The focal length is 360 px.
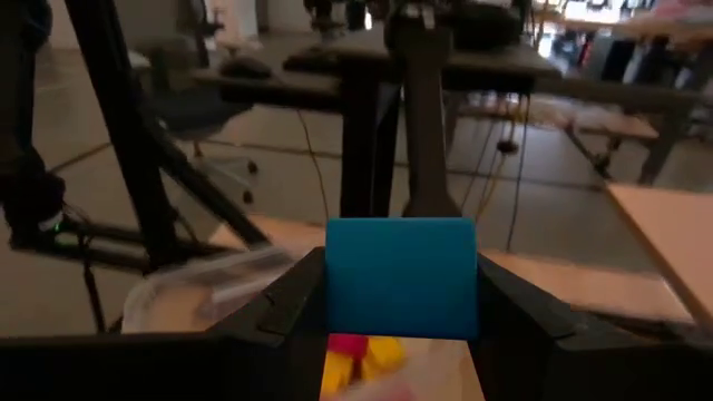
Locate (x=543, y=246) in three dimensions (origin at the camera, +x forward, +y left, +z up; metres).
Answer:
(1.754, -0.901, -0.219)

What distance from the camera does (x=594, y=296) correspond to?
20.91 inches

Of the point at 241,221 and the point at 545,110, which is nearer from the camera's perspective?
the point at 241,221

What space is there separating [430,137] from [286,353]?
1.294 feet

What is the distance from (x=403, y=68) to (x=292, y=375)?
43.0cm

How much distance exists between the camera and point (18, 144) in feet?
1.66

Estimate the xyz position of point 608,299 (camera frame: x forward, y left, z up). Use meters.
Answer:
(0.528, -0.369, -0.143)

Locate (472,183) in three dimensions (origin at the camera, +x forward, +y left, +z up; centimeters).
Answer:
(227.8, -72.3, 11.7)

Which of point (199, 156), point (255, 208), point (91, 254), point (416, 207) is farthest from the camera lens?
point (199, 156)

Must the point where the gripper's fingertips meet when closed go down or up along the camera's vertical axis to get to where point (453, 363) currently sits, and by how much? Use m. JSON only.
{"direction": "down", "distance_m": 0.173}

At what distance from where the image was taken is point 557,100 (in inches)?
88.99

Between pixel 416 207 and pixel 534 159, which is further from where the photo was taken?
pixel 534 159

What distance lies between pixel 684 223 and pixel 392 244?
0.93 meters

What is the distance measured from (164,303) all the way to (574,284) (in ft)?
1.83

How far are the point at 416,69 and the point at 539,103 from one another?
7.035ft

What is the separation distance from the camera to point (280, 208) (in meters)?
1.85

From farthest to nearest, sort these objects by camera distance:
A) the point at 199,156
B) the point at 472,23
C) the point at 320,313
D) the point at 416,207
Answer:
the point at 199,156, the point at 472,23, the point at 416,207, the point at 320,313

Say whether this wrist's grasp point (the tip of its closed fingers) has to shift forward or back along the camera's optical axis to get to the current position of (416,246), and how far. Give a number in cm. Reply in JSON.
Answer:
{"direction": "back", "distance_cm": 1.9}

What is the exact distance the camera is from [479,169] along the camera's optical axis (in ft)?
8.00

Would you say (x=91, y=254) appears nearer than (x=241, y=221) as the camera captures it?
No

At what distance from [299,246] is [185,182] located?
173 millimetres

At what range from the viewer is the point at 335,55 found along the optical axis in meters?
0.72

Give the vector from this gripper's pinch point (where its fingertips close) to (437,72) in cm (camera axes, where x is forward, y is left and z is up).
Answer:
(32.9, -8.6, 17.5)

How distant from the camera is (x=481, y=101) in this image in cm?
218.7

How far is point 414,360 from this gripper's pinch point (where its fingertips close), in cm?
31.8

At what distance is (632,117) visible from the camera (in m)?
2.13

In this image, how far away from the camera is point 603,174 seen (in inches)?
94.85
